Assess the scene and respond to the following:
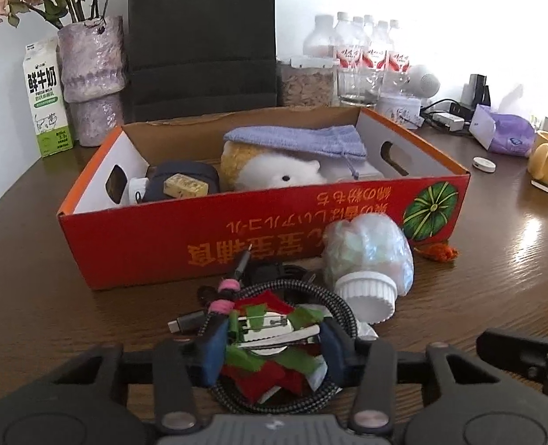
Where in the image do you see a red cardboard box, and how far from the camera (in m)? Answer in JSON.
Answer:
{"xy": [262, 239], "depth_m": 0.235}

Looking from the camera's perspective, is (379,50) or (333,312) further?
(379,50)

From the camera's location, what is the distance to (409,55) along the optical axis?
2.148ft

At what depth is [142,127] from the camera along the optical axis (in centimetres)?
38.4

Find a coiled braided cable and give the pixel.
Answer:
(337,305)

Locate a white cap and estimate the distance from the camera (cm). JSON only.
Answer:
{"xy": [367, 297], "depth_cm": 18.2}

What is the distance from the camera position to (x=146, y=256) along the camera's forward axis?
221 millimetres

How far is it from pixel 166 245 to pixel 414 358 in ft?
0.582

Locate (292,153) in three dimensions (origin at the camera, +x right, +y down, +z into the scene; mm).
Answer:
(18, -68, 319)

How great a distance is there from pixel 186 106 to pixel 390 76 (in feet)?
1.401

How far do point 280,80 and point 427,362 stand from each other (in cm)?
56.1

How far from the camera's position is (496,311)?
0.208 m

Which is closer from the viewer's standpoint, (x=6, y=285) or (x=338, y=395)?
(x=338, y=395)

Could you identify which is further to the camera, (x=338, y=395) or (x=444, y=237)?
(x=444, y=237)

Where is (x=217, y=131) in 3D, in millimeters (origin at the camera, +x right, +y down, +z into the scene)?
(-72, -117, 407)

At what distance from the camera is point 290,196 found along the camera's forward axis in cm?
21.8

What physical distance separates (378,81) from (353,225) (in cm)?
53.1

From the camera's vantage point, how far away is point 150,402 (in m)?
0.155

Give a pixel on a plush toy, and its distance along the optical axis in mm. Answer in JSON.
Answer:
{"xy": [279, 169], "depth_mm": 297}

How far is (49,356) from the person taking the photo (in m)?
0.176

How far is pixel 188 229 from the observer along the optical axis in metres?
0.216
